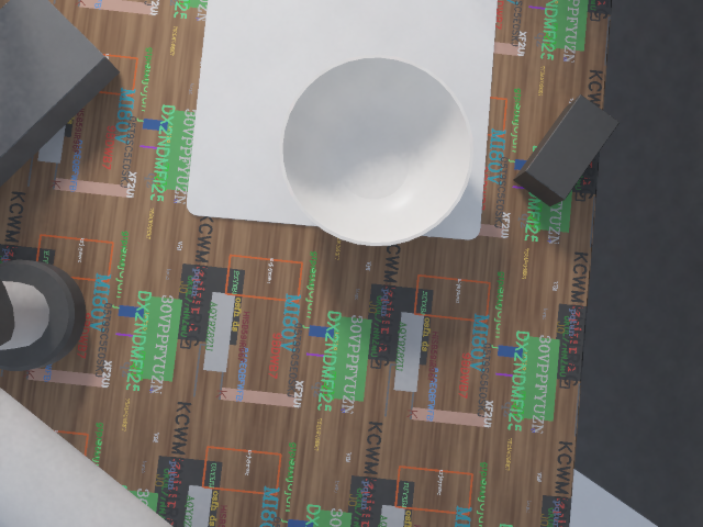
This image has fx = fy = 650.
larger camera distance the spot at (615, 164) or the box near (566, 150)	the spot at (615, 164)
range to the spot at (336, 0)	65.5 centimetres
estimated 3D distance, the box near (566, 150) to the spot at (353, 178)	20.4 centimetres
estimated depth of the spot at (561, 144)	60.6 centimetres
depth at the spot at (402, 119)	63.7 centimetres
